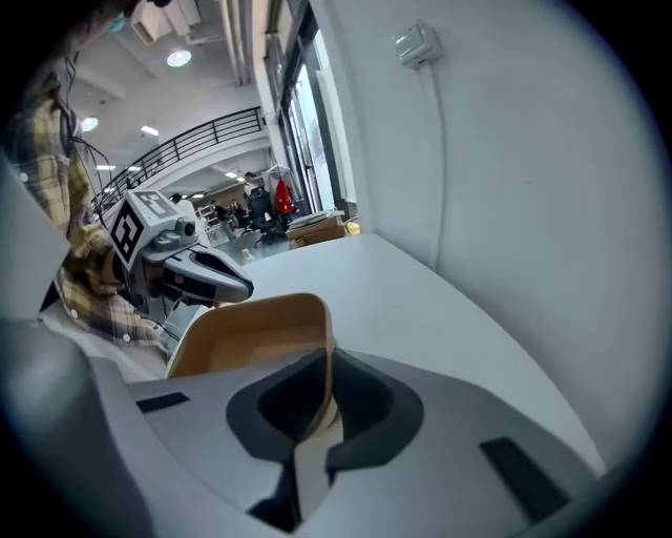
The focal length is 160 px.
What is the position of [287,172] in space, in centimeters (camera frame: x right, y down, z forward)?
(-87.6, -187.3, 277.4)

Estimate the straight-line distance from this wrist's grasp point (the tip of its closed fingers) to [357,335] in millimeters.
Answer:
150

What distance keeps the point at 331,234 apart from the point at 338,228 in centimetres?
4.6

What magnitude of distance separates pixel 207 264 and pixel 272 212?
331.1cm

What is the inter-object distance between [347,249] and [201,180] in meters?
5.880

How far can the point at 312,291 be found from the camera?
35.9cm

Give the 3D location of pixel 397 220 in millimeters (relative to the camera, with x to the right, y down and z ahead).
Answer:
(205, -152, 467)

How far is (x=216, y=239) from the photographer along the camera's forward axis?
13.710 feet

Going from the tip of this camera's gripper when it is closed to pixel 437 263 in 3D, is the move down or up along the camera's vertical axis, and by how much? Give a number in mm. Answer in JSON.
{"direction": "up", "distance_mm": 67}

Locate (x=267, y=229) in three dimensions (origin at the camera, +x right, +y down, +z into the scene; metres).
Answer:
(-1.378, -0.830, 3.193)

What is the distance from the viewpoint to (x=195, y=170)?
10.750 feet

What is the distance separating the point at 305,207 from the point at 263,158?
2798 mm

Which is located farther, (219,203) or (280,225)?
(219,203)

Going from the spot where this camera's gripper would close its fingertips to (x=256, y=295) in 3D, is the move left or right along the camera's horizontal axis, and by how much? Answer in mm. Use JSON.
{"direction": "left", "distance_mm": 188}

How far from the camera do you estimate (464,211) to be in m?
0.256

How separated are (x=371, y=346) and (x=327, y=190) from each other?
2002mm

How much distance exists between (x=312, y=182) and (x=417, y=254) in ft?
7.123

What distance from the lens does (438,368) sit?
0.164m

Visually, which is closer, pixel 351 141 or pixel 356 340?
pixel 356 340

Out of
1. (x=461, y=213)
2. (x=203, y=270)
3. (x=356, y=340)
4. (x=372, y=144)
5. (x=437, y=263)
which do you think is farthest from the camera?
(x=372, y=144)

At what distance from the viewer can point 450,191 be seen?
26.9cm

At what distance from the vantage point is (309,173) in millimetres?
2090

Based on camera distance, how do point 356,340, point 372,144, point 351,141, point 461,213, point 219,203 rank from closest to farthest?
1. point 356,340
2. point 461,213
3. point 372,144
4. point 351,141
5. point 219,203

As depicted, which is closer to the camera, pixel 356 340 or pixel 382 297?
pixel 356 340

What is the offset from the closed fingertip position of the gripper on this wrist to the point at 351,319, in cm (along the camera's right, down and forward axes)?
(4.0, 3.7, 16.2)

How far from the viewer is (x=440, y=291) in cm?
27.5

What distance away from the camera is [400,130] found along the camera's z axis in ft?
1.022
